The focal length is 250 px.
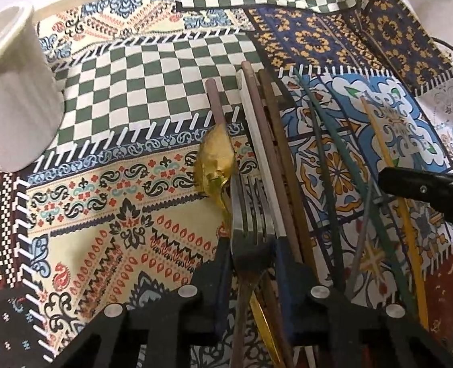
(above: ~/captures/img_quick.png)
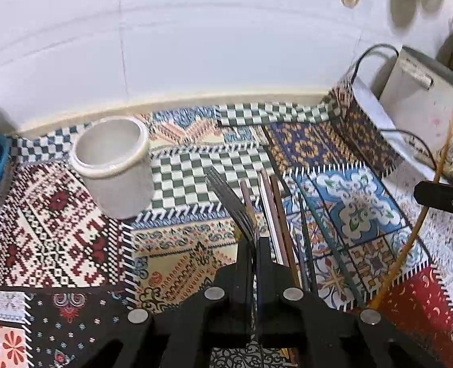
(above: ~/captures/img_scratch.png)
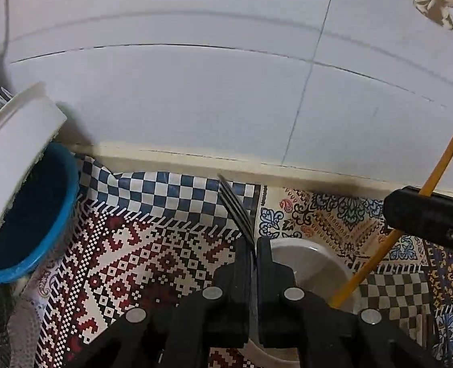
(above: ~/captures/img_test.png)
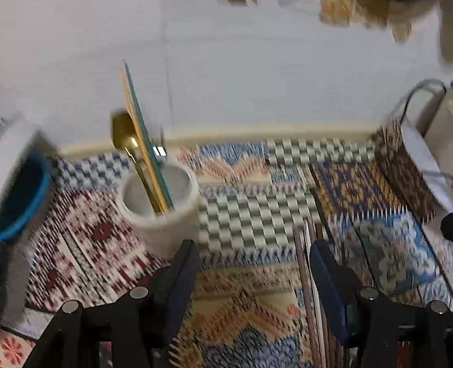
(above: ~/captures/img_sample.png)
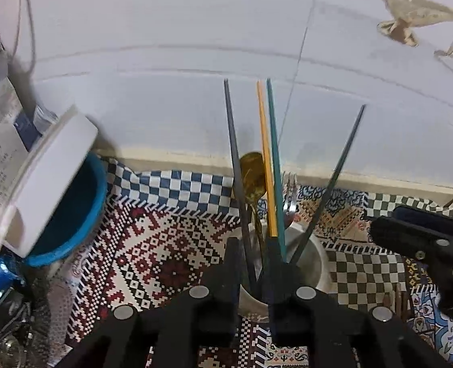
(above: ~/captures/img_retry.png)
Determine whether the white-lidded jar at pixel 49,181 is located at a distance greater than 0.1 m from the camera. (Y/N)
Y.
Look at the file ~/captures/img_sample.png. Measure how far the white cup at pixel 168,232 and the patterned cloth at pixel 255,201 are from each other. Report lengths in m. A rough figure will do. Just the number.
0.15
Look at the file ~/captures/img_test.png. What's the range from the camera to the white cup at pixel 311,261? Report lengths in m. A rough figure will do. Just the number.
0.16
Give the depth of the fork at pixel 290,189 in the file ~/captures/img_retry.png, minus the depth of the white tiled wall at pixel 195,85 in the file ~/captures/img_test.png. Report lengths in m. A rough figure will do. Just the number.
0.13
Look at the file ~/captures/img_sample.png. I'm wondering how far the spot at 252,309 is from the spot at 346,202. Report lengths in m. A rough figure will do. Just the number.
0.22
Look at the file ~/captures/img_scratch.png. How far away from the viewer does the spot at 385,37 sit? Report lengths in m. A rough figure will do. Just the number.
0.38
